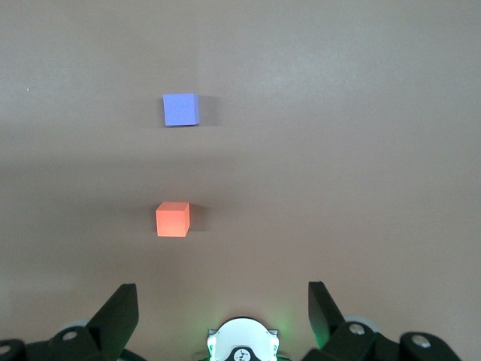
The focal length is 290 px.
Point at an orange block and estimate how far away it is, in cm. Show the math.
Location: (173, 214)
Edges: (172, 202), (172, 236)
Apparent size = 236 - 202 = 34 px
Physical size ≈ 7.6 cm
Depth = focal length · physical size / apparent size = 290 · 7.6 / 34 = 64.8 cm
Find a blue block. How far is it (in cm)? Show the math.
Location: (181, 107)
Edges: (164, 110), (198, 109)
Apparent size = √((198 - 164)² + (110 - 109)²) = 34 px
Physical size ≈ 6.6 cm
Depth = focal length · physical size / apparent size = 290 · 6.6 / 34 = 56.3 cm
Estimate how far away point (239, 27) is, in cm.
58.6
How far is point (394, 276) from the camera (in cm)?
72.4
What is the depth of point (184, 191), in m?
0.676
